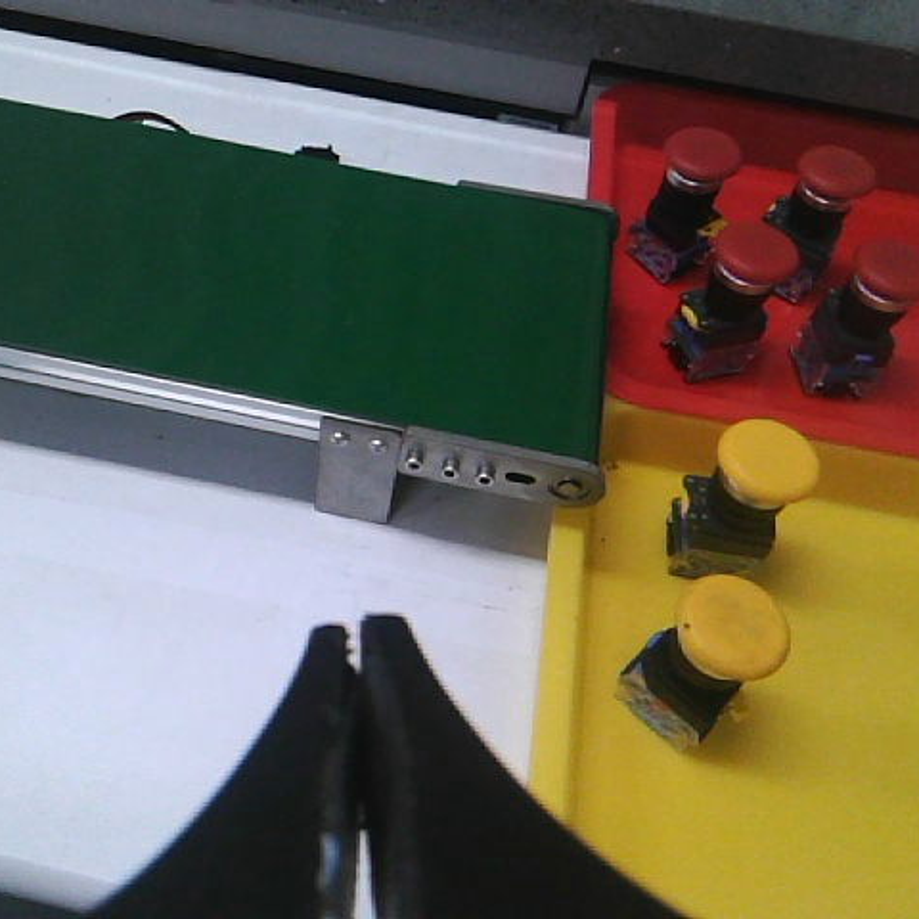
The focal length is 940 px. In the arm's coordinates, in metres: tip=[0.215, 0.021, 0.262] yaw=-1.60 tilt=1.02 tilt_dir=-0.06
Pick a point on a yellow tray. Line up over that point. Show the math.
Yellow tray: pixel (822, 805)
Going straight down, the gripper lands: below the image
Error right in the image ≈ 0.184 m
Error up in the image ≈ 0.063 m
Image right, in the arm's axes = (cos(yaw), sin(yaw)) = (cos(-1.60), sin(-1.60)) = (-0.029, -1.000)
Image up, in the arm's axes = (-sin(yaw), cos(yaw)) = (1.000, -0.029)
Move = error right × image right + error up × image up = 0.184 × (-0.029, -1.000) + 0.063 × (1.000, -0.029) = (0.058, -0.186) m
New position = tip + move = (0.215, 0.021) + (0.058, -0.186) = (0.273, -0.165) m
Distance to move = √(0.058² + (-0.186)²) = 0.195 m
Lined up already (within 0.02 m)? 0.195 ≥ 0.02, so no
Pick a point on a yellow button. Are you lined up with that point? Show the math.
Yellow button: pixel (732, 627)
Going straight down, the gripper lands: below the image
Error right in the image ≈ 0.132 m
Error up in the image ≈ 0.098 m
Image right, in the arm's axes = (cos(yaw), sin(yaw)) = (cos(-1.60), sin(-1.60)) = (-0.029, -1.000)
Image up, in the arm's axes = (-sin(yaw), cos(yaw)) = (1.000, -0.029)
Move = error right × image right + error up × image up = 0.132 × (-0.029, -1.000) + 0.098 × (1.000, -0.029) = (0.094, -0.135) m
New position = tip + move = (0.215, 0.021) + (0.094, -0.135) = (0.309, -0.114) m
Distance to move = √(0.094² + (-0.135)²) = 0.165 m
Lined up (within 0.02 m)? 0.165 ≥ 0.02, so no
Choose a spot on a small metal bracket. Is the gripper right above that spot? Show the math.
Small metal bracket: pixel (358, 454)
Going straight down, the gripper lands: below the image
Error right in the image ≈ 0.007 m
Error up in the image ≈ 0.183 m
Image right, in the arm's axes = (cos(yaw), sin(yaw)) = (cos(-1.60), sin(-1.60)) = (-0.029, -1.000)
Image up, in the arm's axes = (-sin(yaw), cos(yaw)) = (1.000, -0.029)
Move = error right × image right + error up × image up = 0.007 × (-0.029, -1.000) + 0.183 × (1.000, -0.029) = (0.183, -0.012) m
New position = tip + move = (0.215, 0.021) + (0.183, -0.012) = (0.398, 0.009) m
Distance to move = √(0.183² + (-0.012)²) = 0.183 m
Lined up (within 0.02 m)? 0.183 ≥ 0.02, so no
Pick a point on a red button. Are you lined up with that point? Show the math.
Red button: pixel (703, 154)
Going straight down, the gripper lands: below the image
Error right in the image ≈ 0.178 m
Error up in the image ≈ 0.348 m
Image right, in the arm's axes = (cos(yaw), sin(yaw)) = (cos(-1.60), sin(-1.60)) = (-0.029, -1.000)
Image up, in the arm's axes = (-sin(yaw), cos(yaw)) = (1.000, -0.029)
Move = error right × image right + error up × image up = 0.178 × (-0.029, -1.000) + 0.348 × (1.000, -0.029) = (0.343, -0.188) m
New position = tip + move = (0.215, 0.021) + (0.343, -0.188) = (0.558, -0.167) m
Distance to move = √(0.343² + (-0.188)²) = 0.391 m
Lined up (within 0.02 m)? 0.391 ≥ 0.02, so no
